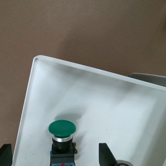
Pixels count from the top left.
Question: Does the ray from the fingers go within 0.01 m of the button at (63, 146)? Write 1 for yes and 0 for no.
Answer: 0

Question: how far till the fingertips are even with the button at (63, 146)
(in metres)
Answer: 0.039 m

